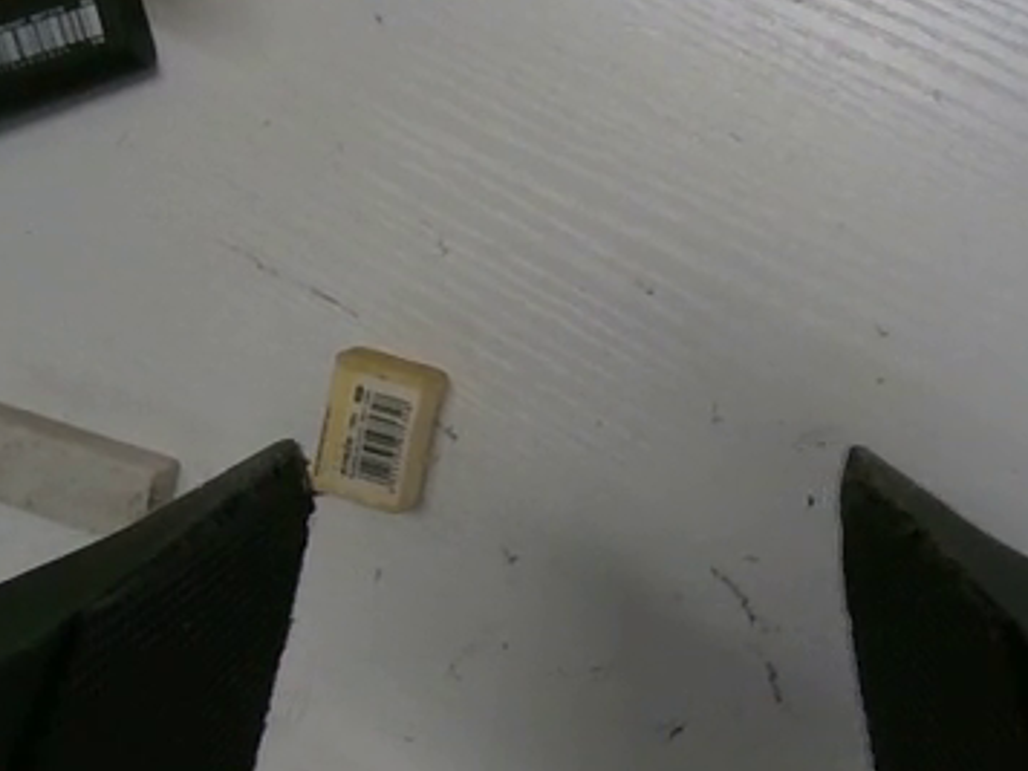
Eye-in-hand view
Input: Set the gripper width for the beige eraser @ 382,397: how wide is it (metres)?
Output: 0.023m
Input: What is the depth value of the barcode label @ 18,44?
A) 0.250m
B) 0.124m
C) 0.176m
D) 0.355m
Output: A) 0.250m
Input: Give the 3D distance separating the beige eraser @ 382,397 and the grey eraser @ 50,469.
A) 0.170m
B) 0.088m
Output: B) 0.088m
